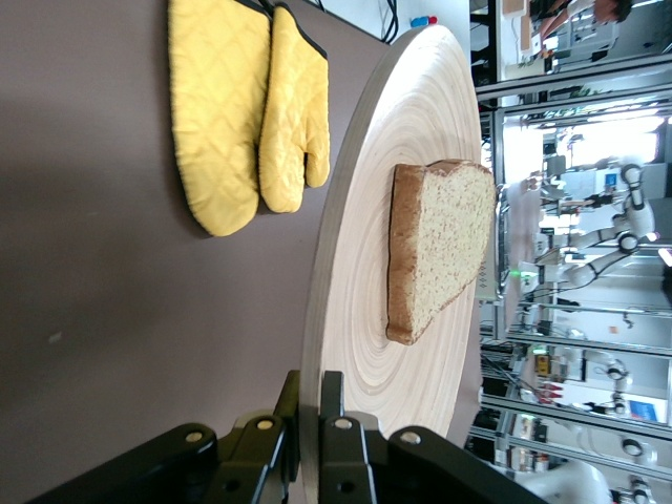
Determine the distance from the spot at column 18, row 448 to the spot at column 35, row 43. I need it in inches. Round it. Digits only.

10

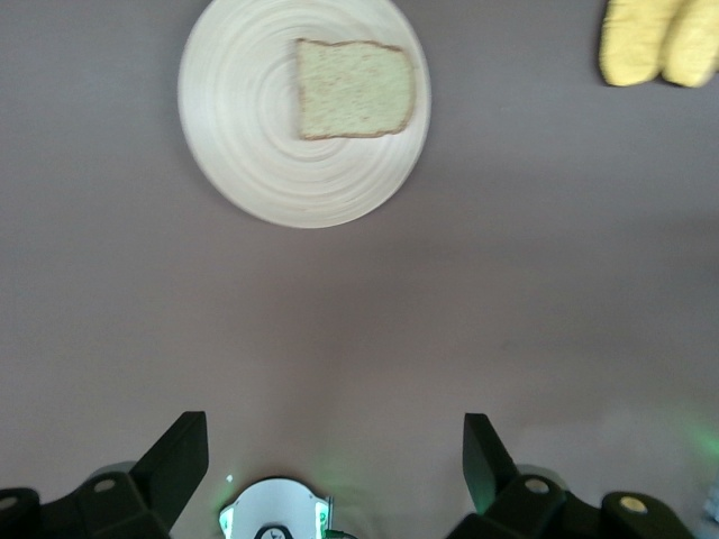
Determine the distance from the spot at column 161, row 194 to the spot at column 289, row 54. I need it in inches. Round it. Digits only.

10

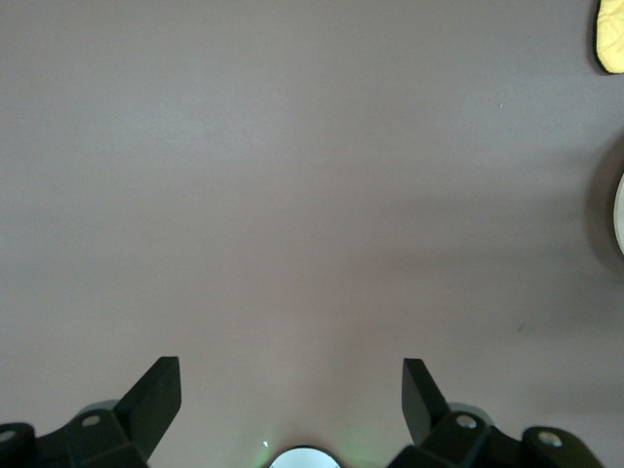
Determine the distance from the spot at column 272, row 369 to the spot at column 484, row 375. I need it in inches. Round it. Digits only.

15

